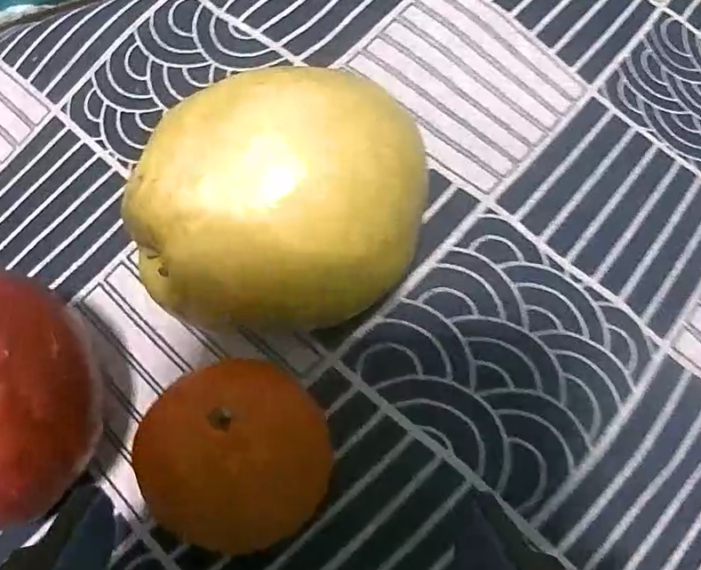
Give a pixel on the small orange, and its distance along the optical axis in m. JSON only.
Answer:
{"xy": [232, 454], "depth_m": 0.105}

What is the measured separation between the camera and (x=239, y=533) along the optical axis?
0.352 ft

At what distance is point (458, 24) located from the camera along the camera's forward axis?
19.5 centimetres

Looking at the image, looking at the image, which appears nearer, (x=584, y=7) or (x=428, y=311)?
(x=428, y=311)

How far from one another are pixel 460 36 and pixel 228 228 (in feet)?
0.445

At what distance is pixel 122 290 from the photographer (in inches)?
6.52

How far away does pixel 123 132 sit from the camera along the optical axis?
0.188 metres

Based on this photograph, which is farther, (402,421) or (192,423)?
(402,421)

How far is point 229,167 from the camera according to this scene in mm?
114

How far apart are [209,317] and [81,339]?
3.6 cm

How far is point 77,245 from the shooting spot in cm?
17.2

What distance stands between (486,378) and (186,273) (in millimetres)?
86

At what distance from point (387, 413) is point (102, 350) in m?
0.089

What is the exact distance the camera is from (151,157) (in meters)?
0.120

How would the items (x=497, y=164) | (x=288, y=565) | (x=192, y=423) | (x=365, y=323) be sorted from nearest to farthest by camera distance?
(x=192, y=423), (x=288, y=565), (x=365, y=323), (x=497, y=164)

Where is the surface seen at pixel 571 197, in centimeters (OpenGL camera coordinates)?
(7.6, 3.1, -17.6)

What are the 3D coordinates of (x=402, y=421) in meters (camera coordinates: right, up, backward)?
(0.015, -0.037, -0.146)

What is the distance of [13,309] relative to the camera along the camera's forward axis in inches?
4.41
